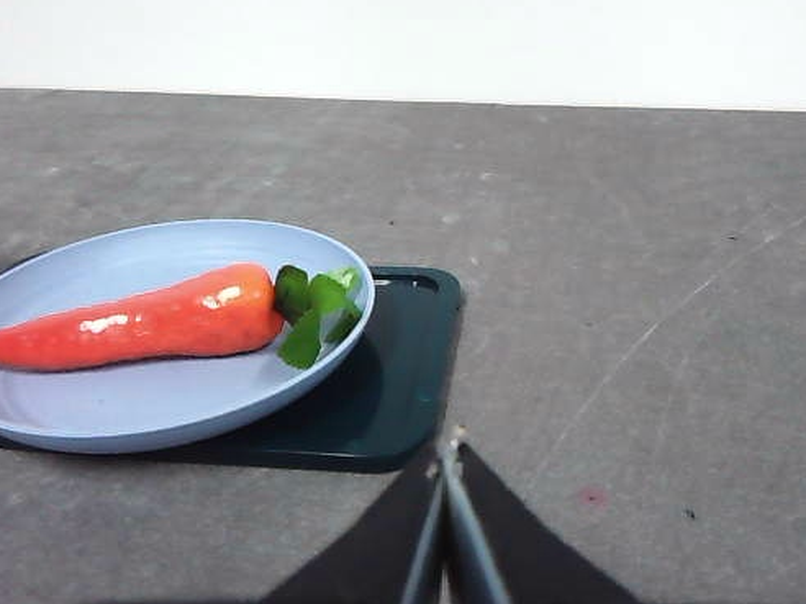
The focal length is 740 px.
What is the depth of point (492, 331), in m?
0.385
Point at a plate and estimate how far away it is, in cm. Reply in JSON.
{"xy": [158, 403], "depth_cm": 32.6}
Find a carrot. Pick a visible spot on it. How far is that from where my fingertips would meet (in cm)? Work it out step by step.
Where the fingertips would meet: at (451, 495), depth ≈ 12.3 cm
Carrot: at (215, 313), depth ≈ 33.4 cm
Forward = object depth - fingertip depth = 33.4 - 12.3 = 21.1 cm
Right of the fingertips ≈ -10.5 cm
Down from the fingertips ≈ -3.2 cm
Distance = sqrt(forward^2 + right^2 + down^2) = sqrt(21.1^2 + (-10.5)^2 + (-3.2)^2) = 23.8 cm
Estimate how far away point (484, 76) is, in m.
0.716
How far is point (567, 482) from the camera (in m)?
0.294
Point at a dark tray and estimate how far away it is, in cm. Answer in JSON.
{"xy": [375, 411], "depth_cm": 32.4}
